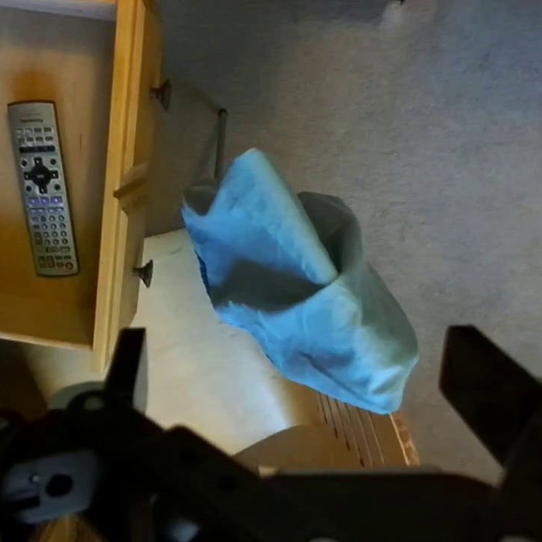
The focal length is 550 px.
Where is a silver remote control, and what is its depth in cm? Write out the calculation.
Pixel: (35, 134)
Edges: (29, 101), (57, 276)
Apparent size = √((57 - 29)² + (276 - 101)²) = 177 px
Actual size ≈ 20.0 cm
Distance = focal length × actual size / apparent size = 550 × 20.0 / 177 = 62.1 cm
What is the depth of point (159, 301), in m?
0.83
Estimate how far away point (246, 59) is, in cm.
112.5
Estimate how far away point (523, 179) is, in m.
1.16
